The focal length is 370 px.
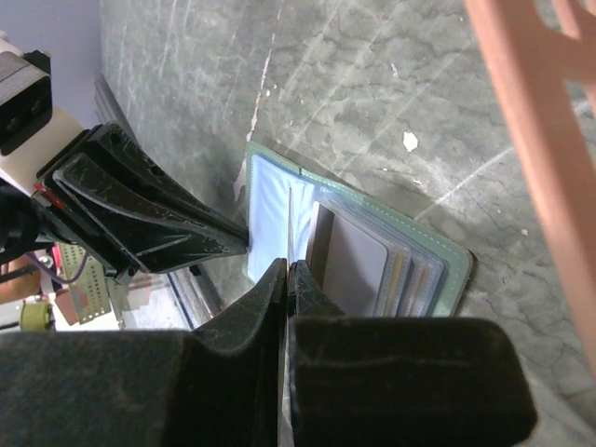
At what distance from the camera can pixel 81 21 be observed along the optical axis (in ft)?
1.965

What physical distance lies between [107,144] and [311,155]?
0.446 ft

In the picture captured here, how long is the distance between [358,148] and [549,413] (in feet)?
0.410

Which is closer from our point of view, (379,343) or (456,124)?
(379,343)

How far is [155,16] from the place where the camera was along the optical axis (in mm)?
369

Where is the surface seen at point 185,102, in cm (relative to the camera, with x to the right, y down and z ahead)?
(-11.0, -10.9, 33.8)

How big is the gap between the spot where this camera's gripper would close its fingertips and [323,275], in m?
0.034

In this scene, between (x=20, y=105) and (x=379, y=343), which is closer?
(x=379, y=343)

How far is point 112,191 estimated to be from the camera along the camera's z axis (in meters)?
0.228

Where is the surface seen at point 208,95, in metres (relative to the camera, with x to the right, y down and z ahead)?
(-0.079, -0.102, 0.297)

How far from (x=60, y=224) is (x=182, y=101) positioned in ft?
0.539

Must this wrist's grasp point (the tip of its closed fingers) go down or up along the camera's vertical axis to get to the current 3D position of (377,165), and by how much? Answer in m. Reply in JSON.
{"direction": "up", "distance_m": 0.042}

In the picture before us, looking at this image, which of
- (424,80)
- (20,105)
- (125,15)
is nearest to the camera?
(424,80)

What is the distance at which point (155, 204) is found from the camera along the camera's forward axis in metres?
0.240

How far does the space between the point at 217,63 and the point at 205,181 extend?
101mm

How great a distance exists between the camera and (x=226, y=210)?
0.987 ft

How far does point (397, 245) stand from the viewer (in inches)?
5.48

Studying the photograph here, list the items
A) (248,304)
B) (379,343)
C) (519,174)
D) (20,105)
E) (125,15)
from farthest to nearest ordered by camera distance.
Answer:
(125,15), (20,105), (519,174), (248,304), (379,343)

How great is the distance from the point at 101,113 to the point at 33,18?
164mm

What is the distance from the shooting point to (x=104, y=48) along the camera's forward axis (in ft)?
1.907

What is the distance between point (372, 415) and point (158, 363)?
0.062 feet

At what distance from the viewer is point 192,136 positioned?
1.105ft

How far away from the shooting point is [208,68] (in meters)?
0.290

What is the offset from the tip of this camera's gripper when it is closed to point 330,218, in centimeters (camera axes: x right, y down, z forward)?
(1.5, -1.8, 2.1)

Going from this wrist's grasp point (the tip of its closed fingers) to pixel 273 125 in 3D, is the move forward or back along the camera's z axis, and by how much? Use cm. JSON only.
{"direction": "forward", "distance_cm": 7.8}

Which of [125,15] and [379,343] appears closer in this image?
[379,343]

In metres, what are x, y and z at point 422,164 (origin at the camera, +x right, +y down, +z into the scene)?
(0.047, -0.023, 0.147)
